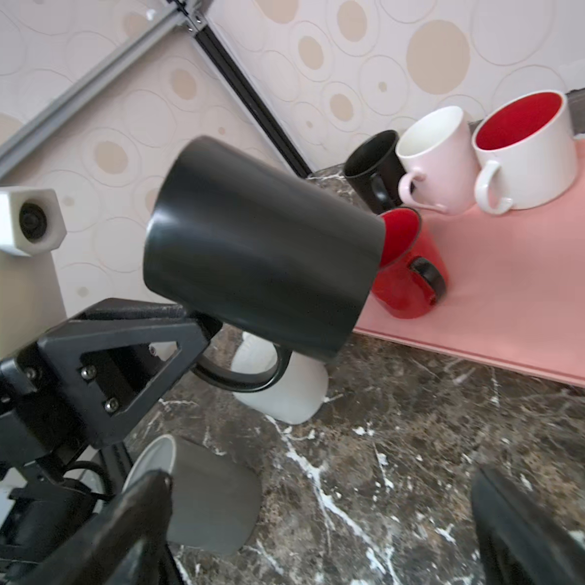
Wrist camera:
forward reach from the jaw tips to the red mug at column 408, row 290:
24.5 cm
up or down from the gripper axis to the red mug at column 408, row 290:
Down
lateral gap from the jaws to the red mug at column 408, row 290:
Right by 8.8 cm
